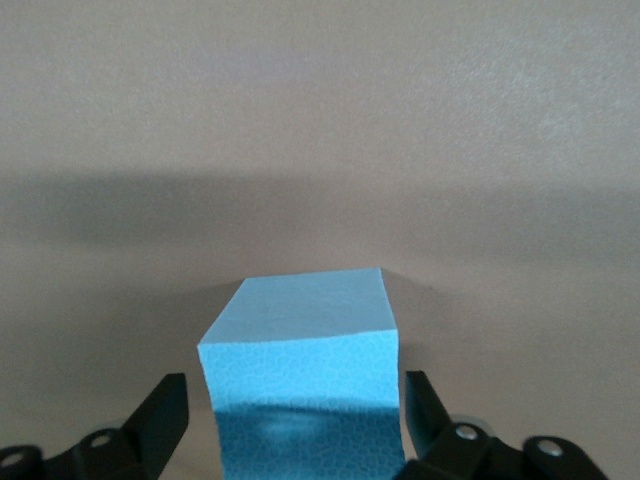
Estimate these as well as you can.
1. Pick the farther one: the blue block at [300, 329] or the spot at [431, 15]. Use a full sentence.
Of the two, the blue block at [300, 329] and the spot at [431, 15], the farther is the spot at [431, 15].
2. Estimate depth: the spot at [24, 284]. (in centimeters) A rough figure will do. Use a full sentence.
The z-distance from the camera to the spot at [24, 284] is 18 centimeters.
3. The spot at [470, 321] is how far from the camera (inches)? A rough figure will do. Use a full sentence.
In this image, the depth of the spot at [470, 321] is roughly 7 inches.
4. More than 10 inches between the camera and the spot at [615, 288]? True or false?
False
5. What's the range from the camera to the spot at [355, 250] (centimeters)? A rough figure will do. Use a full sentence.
The distance between the lens and the spot at [355, 250] is 17 centimeters.
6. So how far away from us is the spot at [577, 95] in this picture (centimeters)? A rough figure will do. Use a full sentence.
The range from the camera to the spot at [577, 95] is 15 centimeters.
